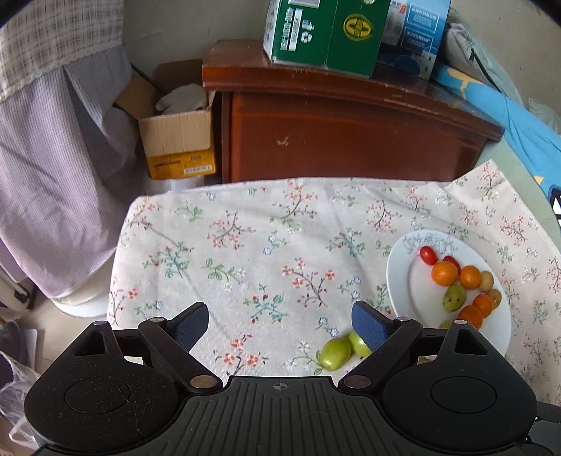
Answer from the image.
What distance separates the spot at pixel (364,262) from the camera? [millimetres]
About 292mm.

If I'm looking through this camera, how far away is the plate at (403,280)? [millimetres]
About 266mm.

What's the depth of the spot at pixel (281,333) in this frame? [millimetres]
About 228mm.

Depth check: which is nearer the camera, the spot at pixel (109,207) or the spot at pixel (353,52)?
The spot at pixel (353,52).

